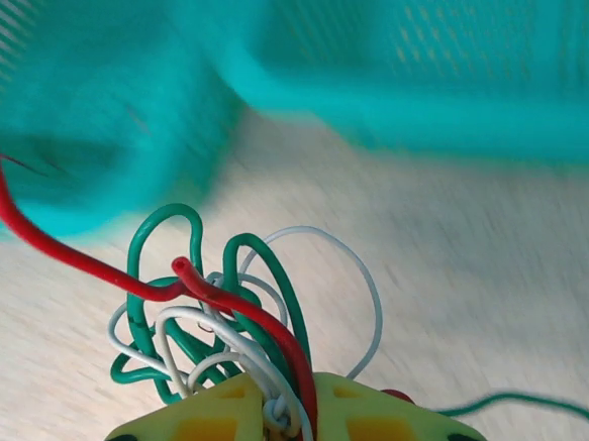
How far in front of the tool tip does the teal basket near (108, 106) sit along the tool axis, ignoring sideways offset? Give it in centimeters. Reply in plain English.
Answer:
The approach-axis offset between the TCP and the teal basket near (108, 106) is 23.2 centimeters.
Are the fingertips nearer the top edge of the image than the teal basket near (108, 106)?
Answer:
No.
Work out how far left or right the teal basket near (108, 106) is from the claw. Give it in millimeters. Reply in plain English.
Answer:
The left-right offset of the teal basket near (108, 106) with respect to the end effector is 130 millimeters left.
